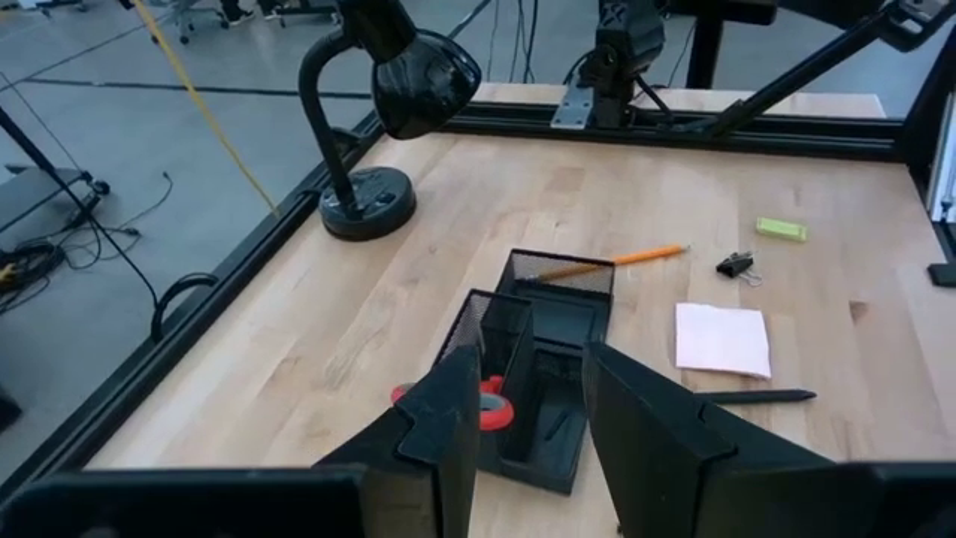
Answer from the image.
is the black organizer at column 529, row 323 on the gripper's right side
A: Yes
B: No
A
Give the depth of the black organizer at column 529, row 323 relative to the camera.
A: 0.216 m
B: 0.124 m
C: 0.376 m
C
gap between jaw tips and the red-handled scissors?
A: 0.181 m
B: 0.330 m
A
